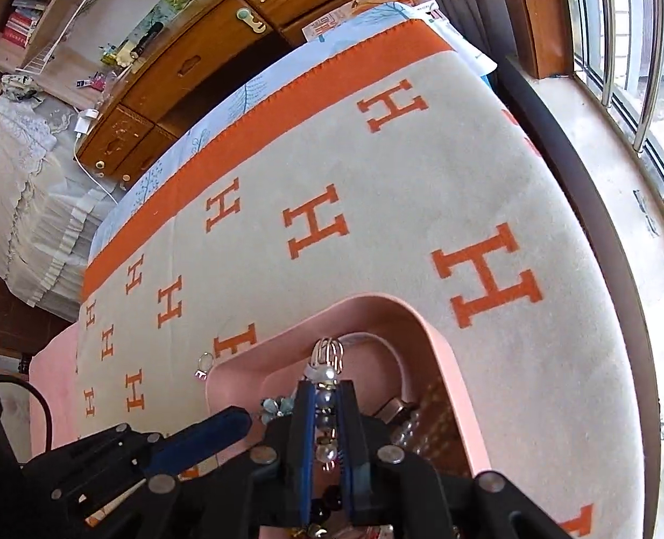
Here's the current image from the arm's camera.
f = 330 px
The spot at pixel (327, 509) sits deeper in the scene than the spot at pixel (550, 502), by 1.4 inches.
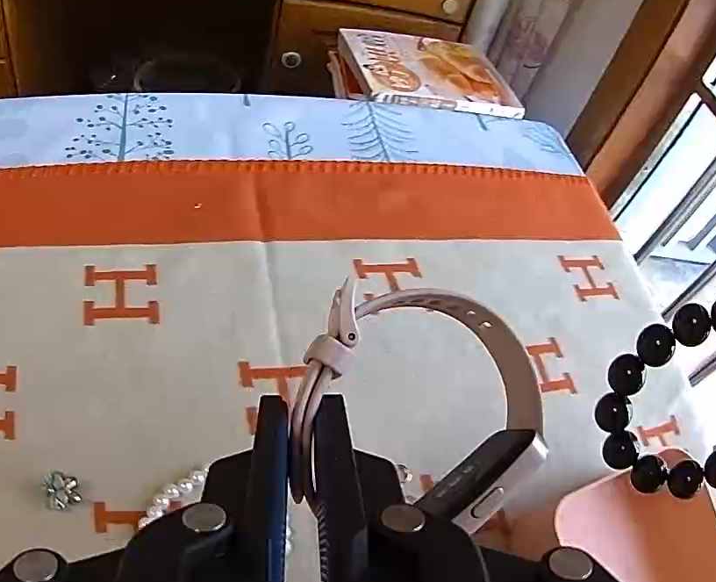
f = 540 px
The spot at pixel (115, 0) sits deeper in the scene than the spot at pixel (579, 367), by 20.9 inches.
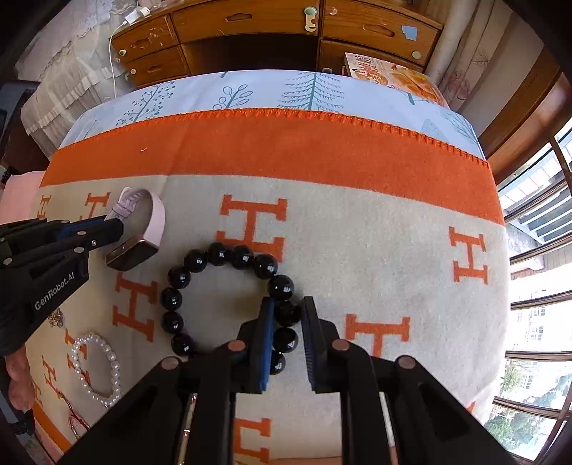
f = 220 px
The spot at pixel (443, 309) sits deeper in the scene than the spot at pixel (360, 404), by 3.0 inches.
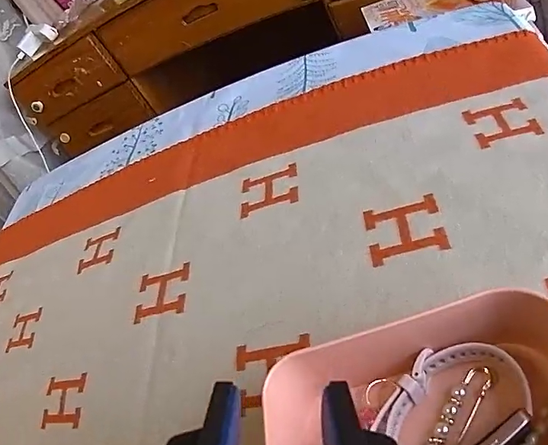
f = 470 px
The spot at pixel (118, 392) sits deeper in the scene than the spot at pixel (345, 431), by 7.6 inches.
